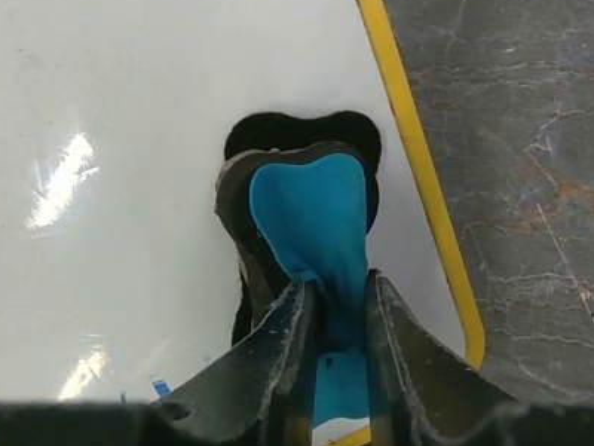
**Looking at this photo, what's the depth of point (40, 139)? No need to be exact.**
148 millimetres

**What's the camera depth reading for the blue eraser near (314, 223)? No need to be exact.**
139 millimetres

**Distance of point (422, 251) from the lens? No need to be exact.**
177 millimetres

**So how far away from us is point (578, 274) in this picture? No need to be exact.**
220 millimetres

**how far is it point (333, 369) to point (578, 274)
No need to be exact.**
121 millimetres

